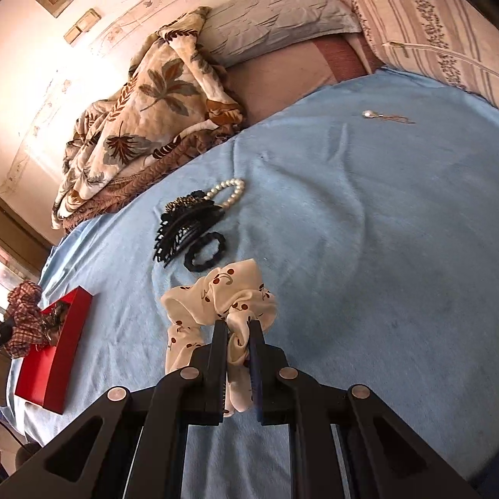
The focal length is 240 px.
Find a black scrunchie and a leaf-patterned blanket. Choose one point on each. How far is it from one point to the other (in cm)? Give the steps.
Black scrunchie: at (207, 238), depth ≈ 28.7 cm
Leaf-patterned blanket: at (128, 139), depth ≈ 48.0 cm
Difference in the image plane ≈ 35.8 cm
Depth difference = 48.0 - 28.7 = 19.3 cm
Straight-line distance = √(difference in the image plane² + depth difference²) = √(35.8² + 19.3²) = 40.7 cm
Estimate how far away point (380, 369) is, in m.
0.111
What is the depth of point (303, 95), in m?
0.444
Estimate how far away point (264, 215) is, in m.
0.258
